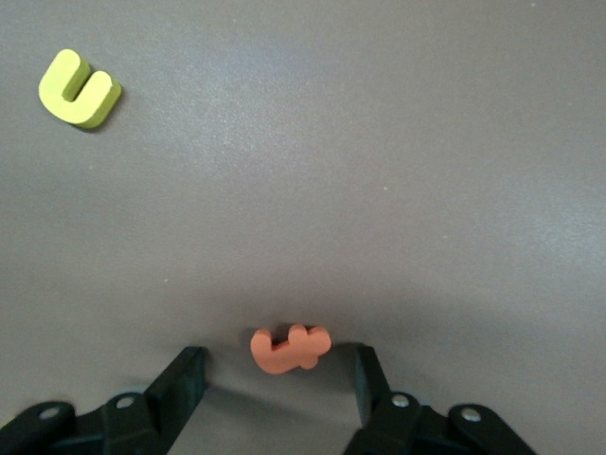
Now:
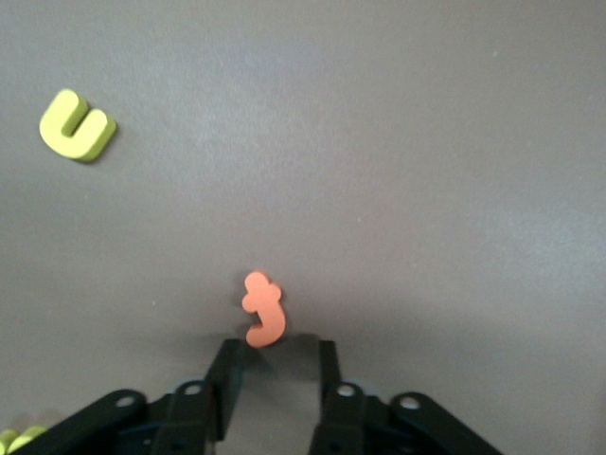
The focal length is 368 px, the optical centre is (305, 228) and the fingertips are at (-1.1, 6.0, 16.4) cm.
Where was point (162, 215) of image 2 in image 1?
[173, 186]
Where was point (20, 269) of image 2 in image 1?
[22, 246]
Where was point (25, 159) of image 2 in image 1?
[23, 126]
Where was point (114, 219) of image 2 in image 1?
[121, 191]
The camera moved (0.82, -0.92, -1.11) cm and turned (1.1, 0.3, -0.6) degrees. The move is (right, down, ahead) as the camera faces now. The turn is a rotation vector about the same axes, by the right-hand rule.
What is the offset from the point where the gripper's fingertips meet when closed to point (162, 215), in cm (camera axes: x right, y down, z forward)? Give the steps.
Same point in image 1: (173, 186)
Lens distortion: small
Without the rotation = (173, 186) rotated by (-1.1, -0.3, 0.6) degrees = (172, 192)
Disparity in y = 192 − 215 = -23 px
Pixels from centre = 192 − 228 = -36 px
Depth = (focal length × move down − pixels from centre × move ahead) ÷ disparity = (368 × (-0.92) − (-36) × (-1.11)) ÷ (-23) = (-338.56 − 39.96) ÷ (-23) = -378.52 ÷ (-23) = 16.5 cm
Right of the camera = (x − centre x) × depth ÷ focal length = (162 − 305) × 16.5 ÷ 368 = -6.4 cm
Down from the camera = (y − centre y) × depth ÷ focal length = (215 − 228) × 16.5 ÷ 368 = -0.6 cm
From the fingertips = (right, down, depth) − fingertips = (-6.4, -0.6, 16.5) − (-1.1, 6.0, 16.4) = (-5.3, -6.6, 0.1) cm
Between the fingers? no
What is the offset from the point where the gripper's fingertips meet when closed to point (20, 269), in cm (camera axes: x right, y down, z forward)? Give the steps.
Same point in image 1: (22, 246)
Lens distortion: small
Without the rotation = (22, 246) rotated by (-1.1, -0.3, 0.6) degrees = (18, 250)
Disparity in y = 250 − 269 = -19 px
Pixels from centre = 250 − 228 = 22 px
Depth = (focal length × move down − pixels from centre × move ahead) ÷ disparity = (368 × (-0.92) − 22 × (-1.11)) ÷ (-19) = (-338.56 − (-24.42)) ÷ (-19) = -314.14 ÷ (-19) = 16.5 cm
Right of the camera ≈ -12.9 cm
Down from the camera ≈ 1.9 cm
From the fingertips = (right, down, depth) − fingertips = (-12.9, 1.9, 16.5) − (-1.1, 6.0, 16.4) = (-11.8, -4.1, 0.1) cm
Between the fingers? no
